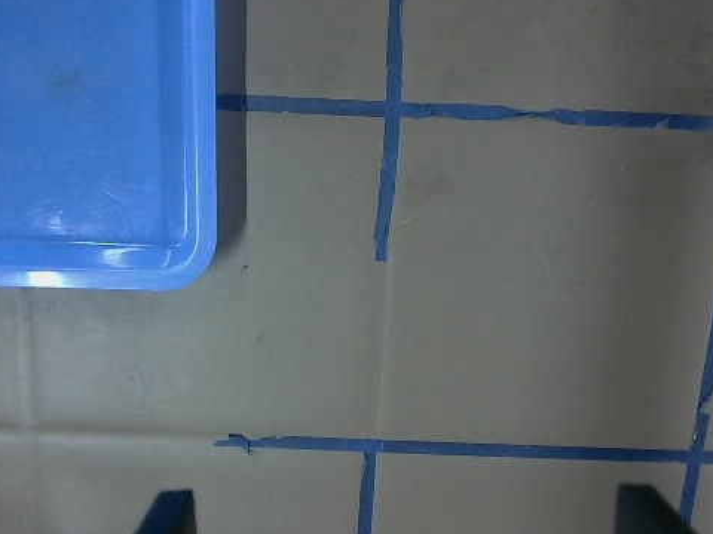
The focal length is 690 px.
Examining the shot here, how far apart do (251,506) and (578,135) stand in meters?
0.35

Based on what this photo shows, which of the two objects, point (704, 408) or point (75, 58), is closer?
point (75, 58)

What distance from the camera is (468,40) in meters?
0.44

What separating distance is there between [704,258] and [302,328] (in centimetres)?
28.1

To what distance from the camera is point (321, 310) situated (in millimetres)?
479

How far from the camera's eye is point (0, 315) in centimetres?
47.7

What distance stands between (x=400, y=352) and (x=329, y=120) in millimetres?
167

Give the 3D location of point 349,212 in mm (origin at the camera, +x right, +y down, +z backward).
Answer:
(-5, -36, -463)

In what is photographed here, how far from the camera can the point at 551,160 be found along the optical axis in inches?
18.00

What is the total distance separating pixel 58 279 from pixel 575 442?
1.229 feet

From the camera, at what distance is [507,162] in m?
0.46

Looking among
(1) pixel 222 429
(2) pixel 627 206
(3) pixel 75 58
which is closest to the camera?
(3) pixel 75 58

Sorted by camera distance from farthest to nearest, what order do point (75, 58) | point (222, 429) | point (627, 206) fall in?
1. point (222, 429)
2. point (627, 206)
3. point (75, 58)

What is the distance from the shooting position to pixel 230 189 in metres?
0.46

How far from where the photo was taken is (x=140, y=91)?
1.450 ft

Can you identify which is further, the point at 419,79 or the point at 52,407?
the point at 52,407

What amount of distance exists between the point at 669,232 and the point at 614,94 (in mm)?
102

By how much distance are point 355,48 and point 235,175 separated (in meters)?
0.11

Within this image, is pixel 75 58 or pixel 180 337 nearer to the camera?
pixel 75 58

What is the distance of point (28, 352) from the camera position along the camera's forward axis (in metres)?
0.48

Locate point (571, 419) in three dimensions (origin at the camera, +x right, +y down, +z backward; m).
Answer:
(0.154, 0.110, -0.501)

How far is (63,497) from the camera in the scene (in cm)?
51.0

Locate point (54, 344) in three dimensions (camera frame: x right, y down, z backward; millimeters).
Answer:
(-211, 55, -482)
